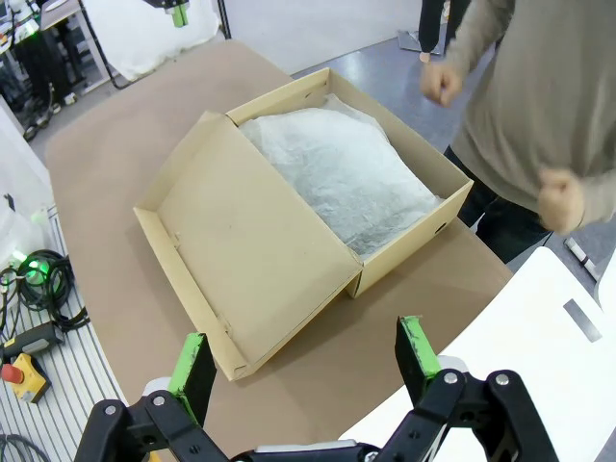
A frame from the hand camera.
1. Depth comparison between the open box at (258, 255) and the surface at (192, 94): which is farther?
That's the surface at (192, 94).
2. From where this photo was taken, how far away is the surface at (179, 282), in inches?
It's 19.0 inches away.
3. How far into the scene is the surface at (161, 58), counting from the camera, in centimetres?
Around 235.7 centimetres.
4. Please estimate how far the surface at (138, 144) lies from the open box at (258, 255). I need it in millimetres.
~434 millimetres
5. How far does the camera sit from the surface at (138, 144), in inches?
About 26.4 inches from the camera.
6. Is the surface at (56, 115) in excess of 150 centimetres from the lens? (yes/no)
Yes
